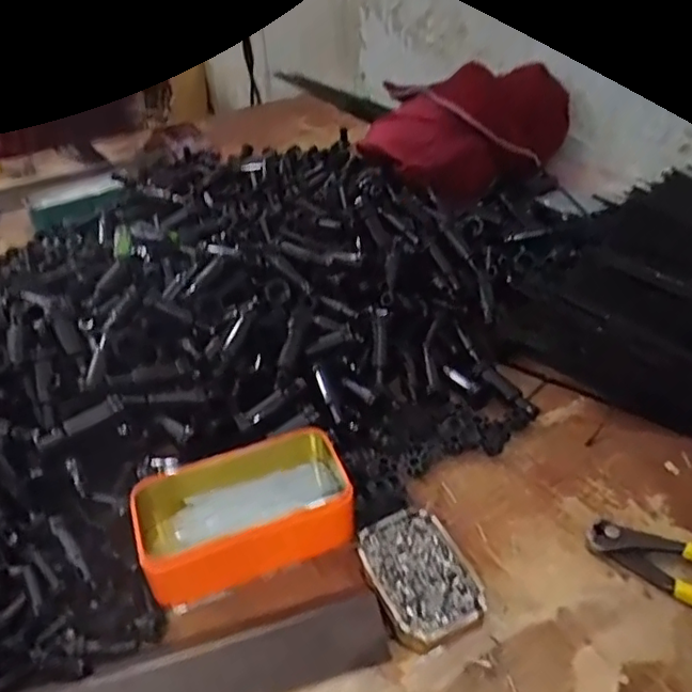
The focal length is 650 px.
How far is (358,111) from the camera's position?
43.47 inches

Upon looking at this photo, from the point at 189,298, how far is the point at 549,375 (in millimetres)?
322

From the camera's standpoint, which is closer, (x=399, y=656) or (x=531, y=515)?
(x=399, y=656)

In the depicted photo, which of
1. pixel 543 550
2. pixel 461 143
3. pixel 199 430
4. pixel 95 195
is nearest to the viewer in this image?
pixel 543 550

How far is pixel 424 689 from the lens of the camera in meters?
0.381

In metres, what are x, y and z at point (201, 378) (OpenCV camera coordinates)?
(-0.122, 0.027, 0.547)

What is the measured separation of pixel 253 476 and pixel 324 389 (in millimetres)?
96

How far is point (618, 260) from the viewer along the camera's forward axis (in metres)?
0.618

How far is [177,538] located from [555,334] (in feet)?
1.194

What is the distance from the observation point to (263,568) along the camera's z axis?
44.2 centimetres

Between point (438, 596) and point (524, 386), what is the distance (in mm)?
216

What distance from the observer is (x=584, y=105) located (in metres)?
0.748

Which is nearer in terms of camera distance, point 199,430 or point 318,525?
point 318,525

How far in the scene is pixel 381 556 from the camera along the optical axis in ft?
1.415

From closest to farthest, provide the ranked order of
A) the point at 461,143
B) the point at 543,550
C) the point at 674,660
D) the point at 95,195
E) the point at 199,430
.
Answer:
the point at 674,660, the point at 543,550, the point at 199,430, the point at 461,143, the point at 95,195

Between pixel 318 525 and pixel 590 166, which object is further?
pixel 590 166

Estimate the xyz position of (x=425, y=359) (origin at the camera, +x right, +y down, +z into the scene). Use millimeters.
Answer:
(71, 12, 585)

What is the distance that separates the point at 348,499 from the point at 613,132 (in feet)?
1.688

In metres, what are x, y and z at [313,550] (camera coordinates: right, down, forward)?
(-0.022, 0.140, 0.447)

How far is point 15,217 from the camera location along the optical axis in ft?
2.829

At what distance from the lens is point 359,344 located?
56.7cm

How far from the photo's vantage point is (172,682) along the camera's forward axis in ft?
1.234

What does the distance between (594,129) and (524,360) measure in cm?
31.3
